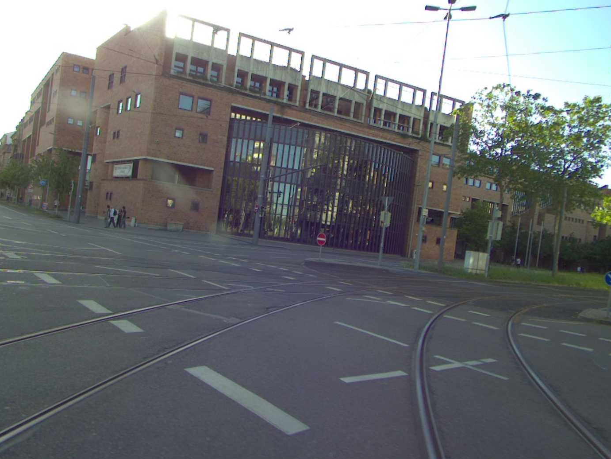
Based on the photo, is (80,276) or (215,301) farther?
(80,276)

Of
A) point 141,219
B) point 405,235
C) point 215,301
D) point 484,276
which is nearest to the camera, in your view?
point 215,301

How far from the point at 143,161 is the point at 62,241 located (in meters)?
28.1

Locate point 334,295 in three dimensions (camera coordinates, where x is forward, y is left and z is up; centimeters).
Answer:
(1155, -74, -168)

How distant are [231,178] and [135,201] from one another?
9.83 m

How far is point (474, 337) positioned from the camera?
27.8ft

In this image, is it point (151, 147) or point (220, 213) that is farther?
point (220, 213)

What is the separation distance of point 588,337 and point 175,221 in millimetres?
37345

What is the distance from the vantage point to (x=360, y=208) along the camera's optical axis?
48252 millimetres

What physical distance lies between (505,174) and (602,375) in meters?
29.6

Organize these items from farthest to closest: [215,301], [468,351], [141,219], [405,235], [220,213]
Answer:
[405,235]
[220,213]
[141,219]
[215,301]
[468,351]

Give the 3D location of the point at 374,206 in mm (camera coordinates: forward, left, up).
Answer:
(49504, -7628, 2450)

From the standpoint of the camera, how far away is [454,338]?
801 cm

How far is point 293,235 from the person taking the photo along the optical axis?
149ft

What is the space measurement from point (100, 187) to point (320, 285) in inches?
1823

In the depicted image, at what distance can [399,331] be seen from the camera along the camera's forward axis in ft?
26.0

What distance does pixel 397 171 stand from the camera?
52037mm

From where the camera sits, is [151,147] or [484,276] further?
[151,147]

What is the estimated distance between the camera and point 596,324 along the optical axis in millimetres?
12553

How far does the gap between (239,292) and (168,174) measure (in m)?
45.2

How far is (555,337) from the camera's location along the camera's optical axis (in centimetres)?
977

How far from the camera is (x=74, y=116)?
59.4 metres

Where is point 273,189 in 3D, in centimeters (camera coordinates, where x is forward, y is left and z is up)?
(4464, 337, 393)
